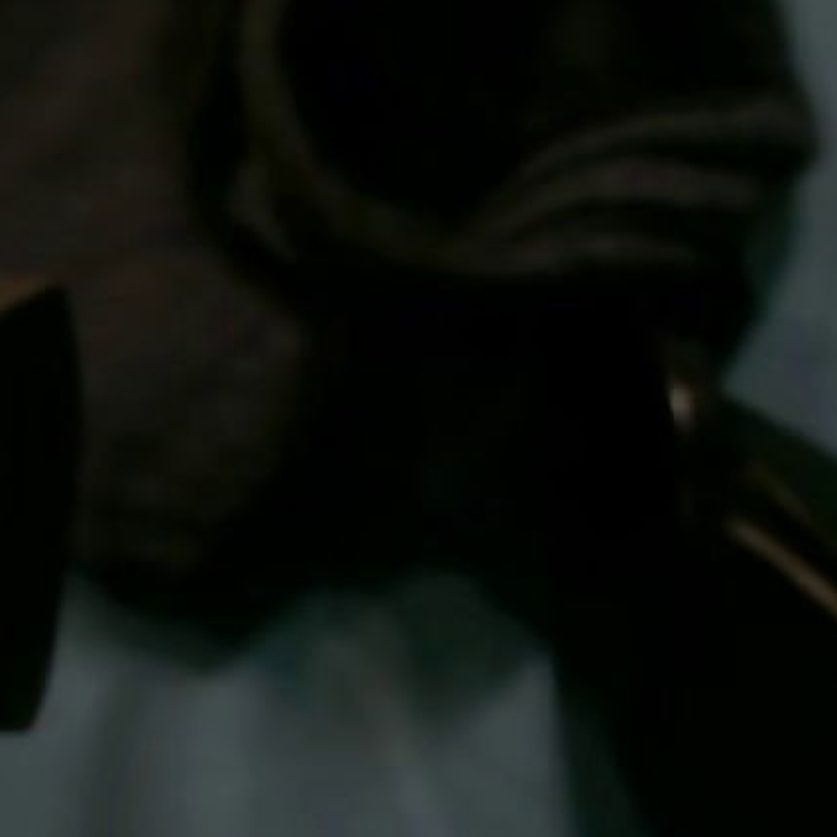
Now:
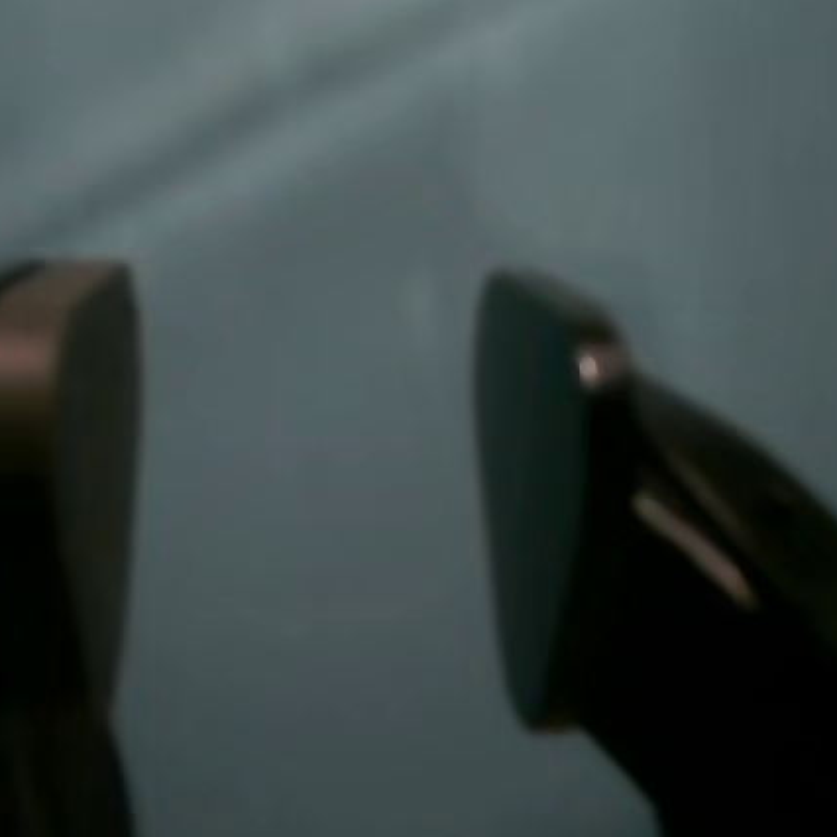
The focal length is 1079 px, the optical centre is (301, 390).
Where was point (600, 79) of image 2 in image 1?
out of view
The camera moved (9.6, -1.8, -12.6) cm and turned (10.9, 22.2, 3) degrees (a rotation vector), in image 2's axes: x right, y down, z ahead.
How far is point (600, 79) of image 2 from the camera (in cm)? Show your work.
Same point in image 1: out of view, so can't triangulate
Depth ~ 23.3 cm
